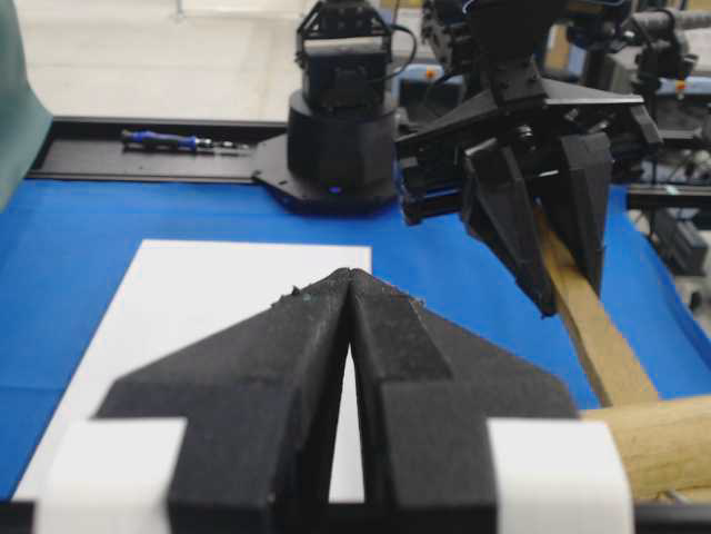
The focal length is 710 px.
Please determine whether the point at <88, 62> is closer to the camera than the point at <574, 97>. Answer yes or no. No.
Work out whether the point at <122, 79> or the point at <127, 248> is the more distant one. The point at <122, 79> is further.
Would you say the point at <212, 177> or the point at <609, 251> is farther from the camera? The point at <212, 177> is the farther one.
Quick check: how far is the point at <127, 248> from the point at <88, 62>? Close to 2627mm.
quick q: the point at <211, 319> under 1000mm from the cam? Answer yes or no. Yes.
How far does the point at <212, 177> sit from the point at <122, 79>? Best guess: 2235mm.
